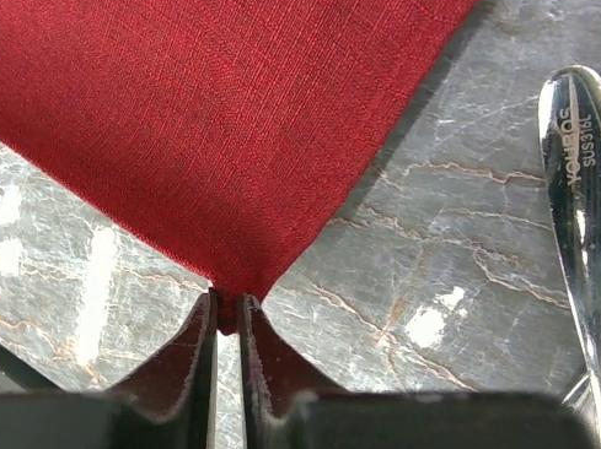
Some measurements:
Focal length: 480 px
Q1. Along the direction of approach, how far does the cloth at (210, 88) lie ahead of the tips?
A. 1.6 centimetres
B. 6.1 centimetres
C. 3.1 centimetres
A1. B

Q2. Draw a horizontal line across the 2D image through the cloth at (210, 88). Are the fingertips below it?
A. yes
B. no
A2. A

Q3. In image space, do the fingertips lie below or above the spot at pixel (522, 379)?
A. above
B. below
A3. A

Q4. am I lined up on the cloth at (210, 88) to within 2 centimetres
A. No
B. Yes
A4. A

